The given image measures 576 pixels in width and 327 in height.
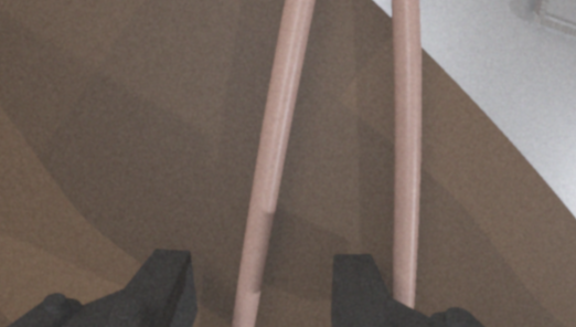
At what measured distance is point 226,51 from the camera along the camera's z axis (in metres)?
0.088

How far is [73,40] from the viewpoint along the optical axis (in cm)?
8.7

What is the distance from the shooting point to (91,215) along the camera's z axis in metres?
0.101

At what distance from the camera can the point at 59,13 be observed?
0.280ft

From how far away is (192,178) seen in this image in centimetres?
9.8

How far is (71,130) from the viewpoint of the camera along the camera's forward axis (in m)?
0.094

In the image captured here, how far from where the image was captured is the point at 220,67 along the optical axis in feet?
0.293

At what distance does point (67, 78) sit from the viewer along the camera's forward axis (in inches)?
3.55
